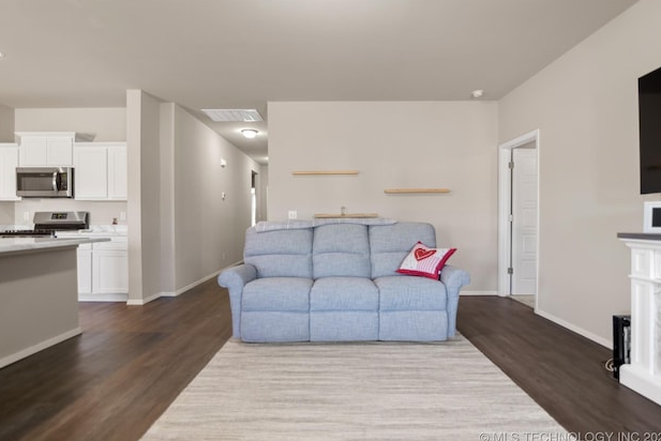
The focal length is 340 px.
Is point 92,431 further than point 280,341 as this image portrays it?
No

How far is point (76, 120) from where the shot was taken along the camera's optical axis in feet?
16.2

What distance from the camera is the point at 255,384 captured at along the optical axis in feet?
7.01

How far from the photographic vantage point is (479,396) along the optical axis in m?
1.97

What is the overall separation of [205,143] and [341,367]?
4.70 meters

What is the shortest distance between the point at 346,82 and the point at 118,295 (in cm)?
399

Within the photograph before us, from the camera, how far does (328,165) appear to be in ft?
15.2

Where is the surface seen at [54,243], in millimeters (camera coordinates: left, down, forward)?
(2048, 171, 2502)

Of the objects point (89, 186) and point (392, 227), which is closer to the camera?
point (392, 227)

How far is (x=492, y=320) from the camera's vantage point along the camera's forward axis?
346 centimetres

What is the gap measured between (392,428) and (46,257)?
3.03 m

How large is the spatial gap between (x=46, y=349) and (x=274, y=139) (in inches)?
128

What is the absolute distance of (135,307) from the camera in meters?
4.09

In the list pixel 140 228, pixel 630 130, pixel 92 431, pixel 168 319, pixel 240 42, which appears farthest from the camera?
pixel 140 228

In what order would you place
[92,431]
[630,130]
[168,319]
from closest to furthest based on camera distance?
[92,431] → [630,130] → [168,319]

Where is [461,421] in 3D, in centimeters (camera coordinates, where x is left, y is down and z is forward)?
(-68, 104, 174)

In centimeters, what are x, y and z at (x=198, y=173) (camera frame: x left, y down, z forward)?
(216, -76, 552)

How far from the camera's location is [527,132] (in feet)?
12.8

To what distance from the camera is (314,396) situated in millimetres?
1987

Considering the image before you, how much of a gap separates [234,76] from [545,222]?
3.75m

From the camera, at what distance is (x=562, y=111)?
329 centimetres

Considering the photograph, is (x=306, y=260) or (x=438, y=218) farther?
(x=438, y=218)

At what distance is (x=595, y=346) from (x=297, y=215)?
11.2 ft
